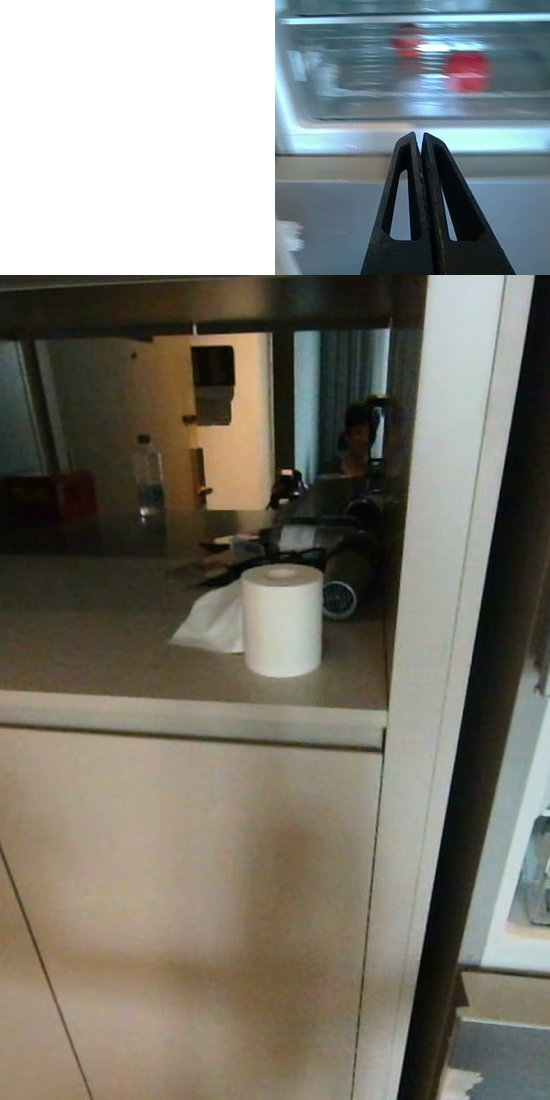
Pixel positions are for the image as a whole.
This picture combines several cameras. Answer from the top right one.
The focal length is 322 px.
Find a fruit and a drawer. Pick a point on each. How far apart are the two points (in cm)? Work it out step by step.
Fruit: at (469, 70), depth ≈ 50.7 cm
Drawer: at (372, 91), depth ≈ 51.6 cm
Gap in the image plane ≈ 15.7 cm
Depth gap = 51.6 - 50.7 = 0.9 cm
Total distance = sqrt(gap in the image plane^2 + depth gap^2) = sqrt(15.7^2 + 0.9^2) = 15.7 cm
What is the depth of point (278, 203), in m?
0.539
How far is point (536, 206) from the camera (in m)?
0.527
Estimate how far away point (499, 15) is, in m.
0.424
